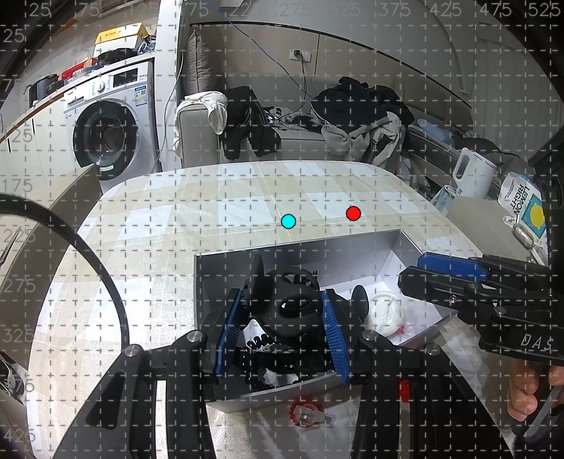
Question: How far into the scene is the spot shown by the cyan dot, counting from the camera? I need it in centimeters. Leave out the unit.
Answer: 28.9

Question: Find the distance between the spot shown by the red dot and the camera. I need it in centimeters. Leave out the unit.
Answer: 31.8

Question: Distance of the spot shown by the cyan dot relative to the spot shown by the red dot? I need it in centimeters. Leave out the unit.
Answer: 10.5

